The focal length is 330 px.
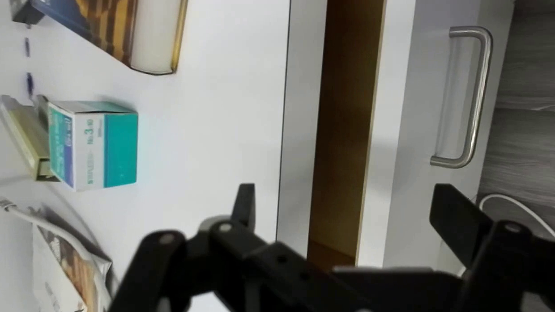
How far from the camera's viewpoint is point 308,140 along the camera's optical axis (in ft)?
0.77

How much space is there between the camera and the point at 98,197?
0.43 m

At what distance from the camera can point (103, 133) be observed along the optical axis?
12.45 inches

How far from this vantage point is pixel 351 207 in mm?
328

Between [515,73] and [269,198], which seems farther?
[515,73]

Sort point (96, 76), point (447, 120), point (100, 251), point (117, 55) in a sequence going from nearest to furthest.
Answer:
point (117, 55)
point (447, 120)
point (96, 76)
point (100, 251)

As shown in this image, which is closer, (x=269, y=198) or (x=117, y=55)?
(x=269, y=198)

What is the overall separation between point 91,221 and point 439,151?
17.50 inches

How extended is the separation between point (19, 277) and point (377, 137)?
0.72 m

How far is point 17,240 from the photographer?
60.5cm

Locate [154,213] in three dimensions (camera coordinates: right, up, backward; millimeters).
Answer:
(-125, -59, -335)

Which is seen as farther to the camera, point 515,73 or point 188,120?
point 515,73

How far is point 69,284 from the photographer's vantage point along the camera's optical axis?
1.525ft

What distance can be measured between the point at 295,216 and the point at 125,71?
0.791ft

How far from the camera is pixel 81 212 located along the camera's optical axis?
1.579 ft

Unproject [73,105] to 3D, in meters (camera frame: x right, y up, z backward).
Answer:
(-0.204, 0.051, -0.331)

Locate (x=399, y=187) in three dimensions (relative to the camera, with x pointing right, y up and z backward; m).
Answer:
(0.085, -0.022, -0.228)

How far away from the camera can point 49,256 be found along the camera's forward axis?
517 mm

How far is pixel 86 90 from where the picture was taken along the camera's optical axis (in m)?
0.42

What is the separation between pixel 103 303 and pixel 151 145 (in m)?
0.22

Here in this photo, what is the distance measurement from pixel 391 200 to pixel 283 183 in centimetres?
7.4

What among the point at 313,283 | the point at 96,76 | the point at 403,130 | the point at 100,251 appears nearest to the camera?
the point at 313,283

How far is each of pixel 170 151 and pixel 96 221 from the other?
0.22m
